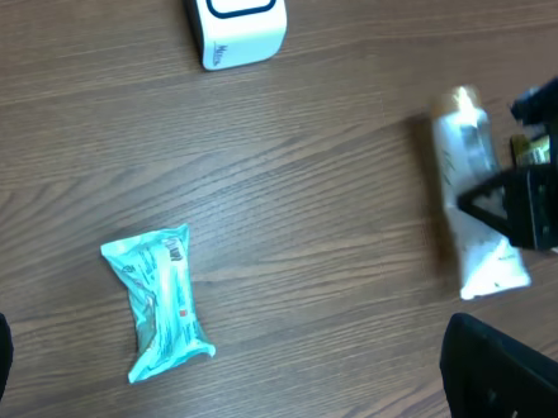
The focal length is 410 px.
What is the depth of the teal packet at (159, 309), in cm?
37.0
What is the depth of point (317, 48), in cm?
48.2
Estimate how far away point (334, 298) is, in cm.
42.6
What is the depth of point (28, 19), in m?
0.44
